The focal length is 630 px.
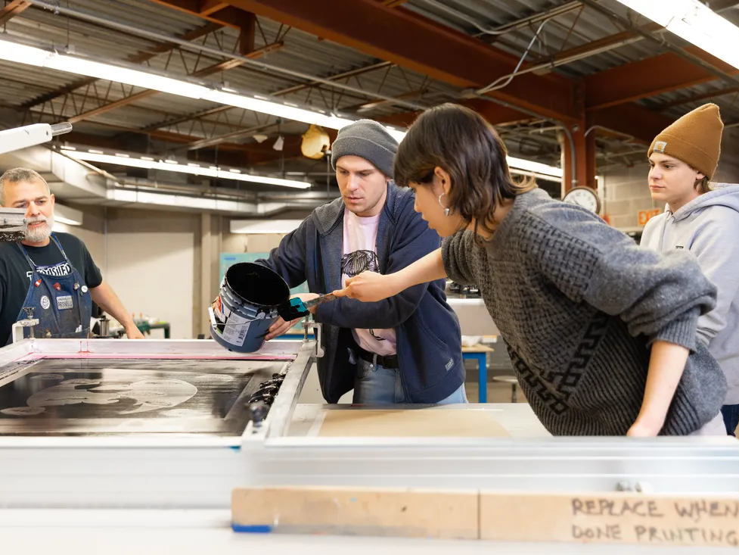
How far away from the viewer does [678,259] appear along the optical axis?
91cm

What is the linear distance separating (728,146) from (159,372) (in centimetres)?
898

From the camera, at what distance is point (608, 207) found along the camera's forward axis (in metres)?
9.61

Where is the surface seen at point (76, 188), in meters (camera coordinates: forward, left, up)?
(7.49, 3.48, 1.05)

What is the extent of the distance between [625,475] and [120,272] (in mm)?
10613

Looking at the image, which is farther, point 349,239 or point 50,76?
point 50,76

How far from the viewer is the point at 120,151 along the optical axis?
808cm

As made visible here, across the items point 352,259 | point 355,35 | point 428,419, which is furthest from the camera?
point 355,35

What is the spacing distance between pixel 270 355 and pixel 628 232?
738 cm

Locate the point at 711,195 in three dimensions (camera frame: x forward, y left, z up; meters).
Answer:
(1.81, -0.98, 0.23)

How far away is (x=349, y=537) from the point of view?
0.80m

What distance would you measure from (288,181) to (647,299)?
27.4 feet

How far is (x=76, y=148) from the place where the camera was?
7.08 meters

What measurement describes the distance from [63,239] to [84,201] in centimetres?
669

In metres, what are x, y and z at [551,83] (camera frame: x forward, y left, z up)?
(6.12, -1.77, 1.88)

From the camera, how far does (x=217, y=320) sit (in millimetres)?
1477

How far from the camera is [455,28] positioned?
16.9 feet

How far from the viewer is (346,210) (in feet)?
5.75

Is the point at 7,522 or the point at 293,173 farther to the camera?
the point at 293,173

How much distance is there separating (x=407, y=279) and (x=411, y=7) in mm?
3988

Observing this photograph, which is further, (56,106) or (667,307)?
(56,106)

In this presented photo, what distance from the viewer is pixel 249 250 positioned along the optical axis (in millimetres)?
10596

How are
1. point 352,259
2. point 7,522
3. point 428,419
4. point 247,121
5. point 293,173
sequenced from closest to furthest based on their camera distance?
point 7,522, point 428,419, point 352,259, point 247,121, point 293,173
